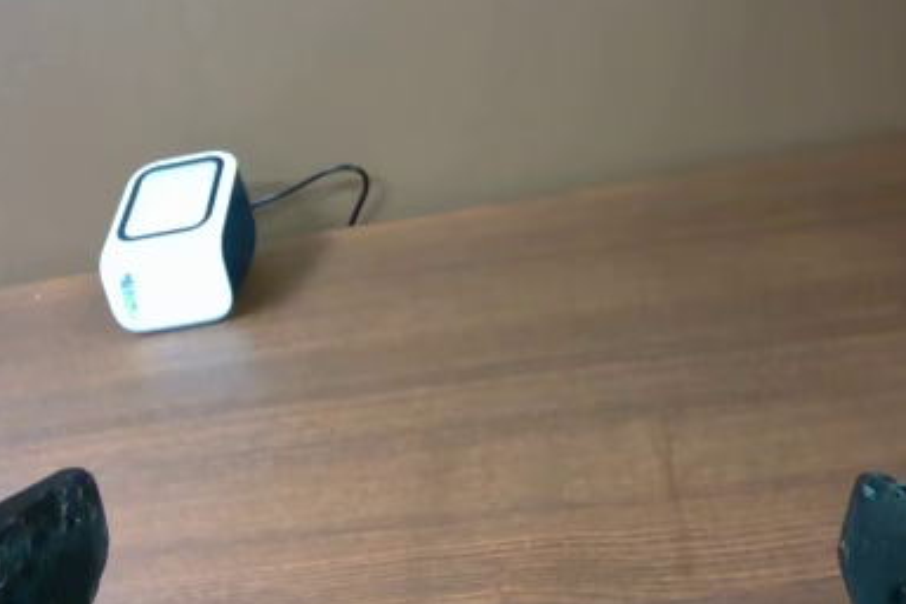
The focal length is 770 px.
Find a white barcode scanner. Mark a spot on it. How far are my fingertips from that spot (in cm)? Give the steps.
Where the fingertips would meet: at (472, 507), depth: about 9.5 cm
White barcode scanner: at (175, 260), depth: about 52.0 cm
Forward = object depth - fingertip depth = 52.0 - 9.5 = 42.5 cm
Right of the fingertips: about -20.3 cm
Down from the fingertips: about -1.1 cm
Straight-line distance = sqrt(forward^2 + right^2 + down^2) = sqrt(42.5^2 + (-20.3)^2 + (-1.1)^2) = 47.1 cm
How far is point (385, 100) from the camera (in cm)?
61.5
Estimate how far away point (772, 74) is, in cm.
60.1
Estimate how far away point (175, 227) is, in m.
0.537
